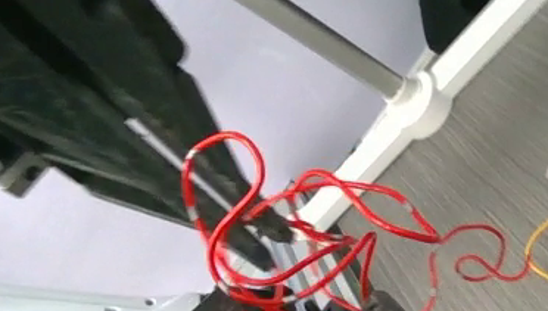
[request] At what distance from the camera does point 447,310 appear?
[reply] I'd estimate 46.3 cm.
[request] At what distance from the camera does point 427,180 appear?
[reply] I'd estimate 55.0 cm.
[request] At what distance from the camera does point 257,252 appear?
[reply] I'd estimate 18.3 cm.
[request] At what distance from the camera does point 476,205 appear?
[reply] I'd estimate 48.7 cm.
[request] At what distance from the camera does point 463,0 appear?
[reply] I'd estimate 56.3 cm.
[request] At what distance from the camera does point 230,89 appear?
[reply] I'd estimate 69.5 cm.
